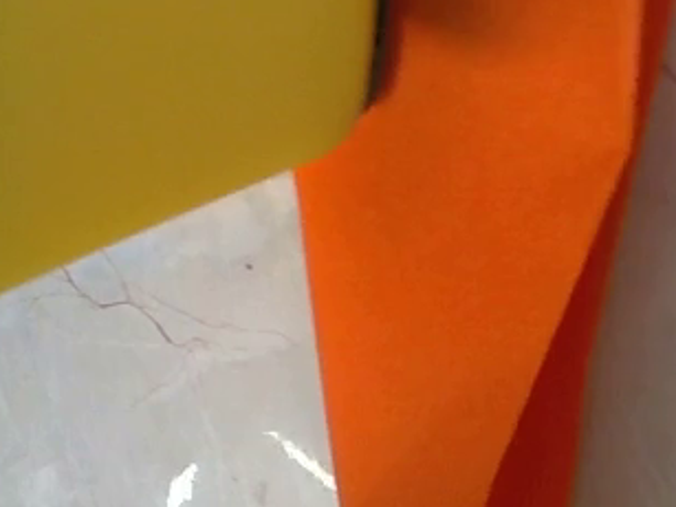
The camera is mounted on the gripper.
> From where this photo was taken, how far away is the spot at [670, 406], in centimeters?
Roughly 7.5 cm.
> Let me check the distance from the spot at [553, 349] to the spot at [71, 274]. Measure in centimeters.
Roughly 9.3 cm.
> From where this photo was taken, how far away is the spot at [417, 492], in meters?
Roughly 0.090 m.
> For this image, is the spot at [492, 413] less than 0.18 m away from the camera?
Yes.
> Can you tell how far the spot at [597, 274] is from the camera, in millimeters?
Roughly 77 mm.
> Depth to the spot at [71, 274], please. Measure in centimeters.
Roughly 14.6 cm.
